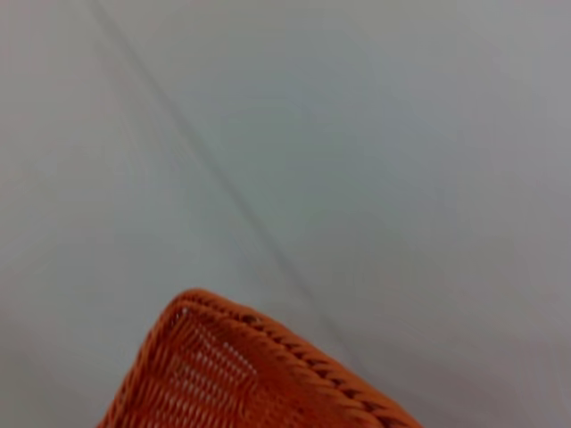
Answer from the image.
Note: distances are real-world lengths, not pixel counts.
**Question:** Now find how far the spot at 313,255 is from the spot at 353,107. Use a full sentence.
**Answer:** In the real scene, the spot at 353,107 and the spot at 313,255 are separated by 11.1 cm, point to point.

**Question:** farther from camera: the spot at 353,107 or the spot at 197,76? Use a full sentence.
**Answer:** Of the spot at 353,107 and the spot at 197,76, the more remote from the camera is the spot at 197,76.

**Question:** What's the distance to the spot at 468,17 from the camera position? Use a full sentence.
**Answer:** The depth of the spot at 468,17 is 25.6 cm.

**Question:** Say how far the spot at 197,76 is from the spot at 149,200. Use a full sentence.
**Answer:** Going straight from the spot at 197,76 to the spot at 149,200 covers 12.8 cm.

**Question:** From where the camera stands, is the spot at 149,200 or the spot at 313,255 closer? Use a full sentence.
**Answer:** Depth-wise, of the spot at 149,200 and the spot at 313,255, the nearer is the spot at 313,255.

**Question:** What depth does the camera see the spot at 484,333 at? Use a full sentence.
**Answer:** The spot at 484,333 sits 31.4 cm from the camera.

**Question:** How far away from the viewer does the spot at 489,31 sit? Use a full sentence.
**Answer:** Looking through the camera, the spot at 489,31 is about 25.3 cm away.

